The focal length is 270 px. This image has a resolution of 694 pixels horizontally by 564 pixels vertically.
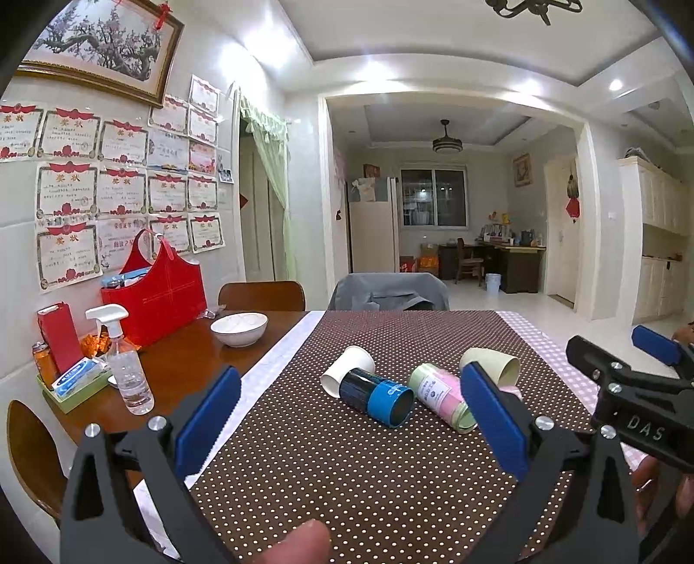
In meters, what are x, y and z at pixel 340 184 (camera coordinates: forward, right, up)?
(3.205, -0.112, 1.350)

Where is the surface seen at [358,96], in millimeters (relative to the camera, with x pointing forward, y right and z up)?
(2177, 90, 1956)

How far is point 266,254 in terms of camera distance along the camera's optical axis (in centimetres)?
247.0

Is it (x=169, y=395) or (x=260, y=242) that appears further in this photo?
(x=260, y=242)

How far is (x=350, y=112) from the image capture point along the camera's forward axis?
115.21 inches

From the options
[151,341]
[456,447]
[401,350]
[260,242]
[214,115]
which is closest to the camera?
[456,447]

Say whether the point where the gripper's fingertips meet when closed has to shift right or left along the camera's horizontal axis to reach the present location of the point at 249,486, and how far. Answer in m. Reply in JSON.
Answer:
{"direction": "left", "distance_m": 0.125}

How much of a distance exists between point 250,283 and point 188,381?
0.723 metres

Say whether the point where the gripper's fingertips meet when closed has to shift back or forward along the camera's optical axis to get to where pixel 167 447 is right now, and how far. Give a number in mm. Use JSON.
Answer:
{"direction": "back", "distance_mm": 73}

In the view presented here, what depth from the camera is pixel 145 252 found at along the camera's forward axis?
2.765ft

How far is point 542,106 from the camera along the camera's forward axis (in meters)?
1.797

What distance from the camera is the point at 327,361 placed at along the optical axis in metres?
0.591

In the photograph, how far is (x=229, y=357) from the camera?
0.616 meters

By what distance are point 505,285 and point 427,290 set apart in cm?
321.9

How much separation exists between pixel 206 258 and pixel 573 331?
324.0 centimetres

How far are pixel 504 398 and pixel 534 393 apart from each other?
1.455ft

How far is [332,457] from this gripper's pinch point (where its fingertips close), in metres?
0.263

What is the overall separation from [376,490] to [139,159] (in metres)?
1.275

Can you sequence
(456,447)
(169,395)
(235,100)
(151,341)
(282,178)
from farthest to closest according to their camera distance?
(282,178) > (235,100) > (151,341) > (169,395) > (456,447)

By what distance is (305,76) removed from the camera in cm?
193.3

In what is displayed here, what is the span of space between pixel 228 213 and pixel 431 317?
1322mm

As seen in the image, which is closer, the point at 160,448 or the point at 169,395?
the point at 160,448

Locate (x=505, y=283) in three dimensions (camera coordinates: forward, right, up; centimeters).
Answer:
(359.0, 238.8, 11.7)

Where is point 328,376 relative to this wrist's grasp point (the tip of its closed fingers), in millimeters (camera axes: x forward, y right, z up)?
(331, -37, -118)

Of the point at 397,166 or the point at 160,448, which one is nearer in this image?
the point at 160,448

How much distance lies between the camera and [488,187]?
447.7 cm

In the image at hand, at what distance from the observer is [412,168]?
15.350ft
